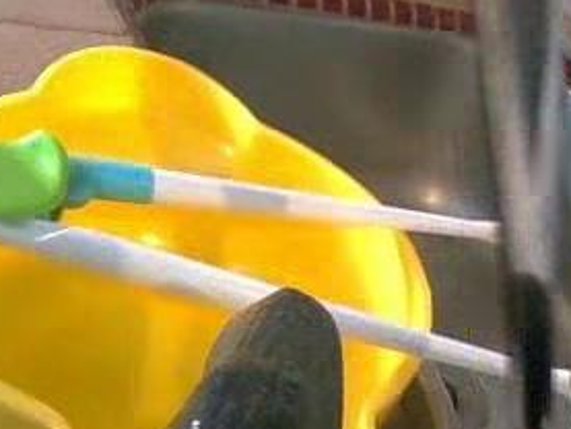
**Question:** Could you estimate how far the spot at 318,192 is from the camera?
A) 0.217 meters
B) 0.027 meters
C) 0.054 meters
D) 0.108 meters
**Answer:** A

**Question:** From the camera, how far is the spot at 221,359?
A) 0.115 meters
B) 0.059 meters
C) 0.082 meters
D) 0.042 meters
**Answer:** C

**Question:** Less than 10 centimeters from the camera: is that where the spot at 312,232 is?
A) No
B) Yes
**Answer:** A

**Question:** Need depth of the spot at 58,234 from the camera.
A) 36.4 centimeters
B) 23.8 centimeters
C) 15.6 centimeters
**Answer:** C

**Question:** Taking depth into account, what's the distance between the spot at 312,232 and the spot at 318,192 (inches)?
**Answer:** 0.5 inches

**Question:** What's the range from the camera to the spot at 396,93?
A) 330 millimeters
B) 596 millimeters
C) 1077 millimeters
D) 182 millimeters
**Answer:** B

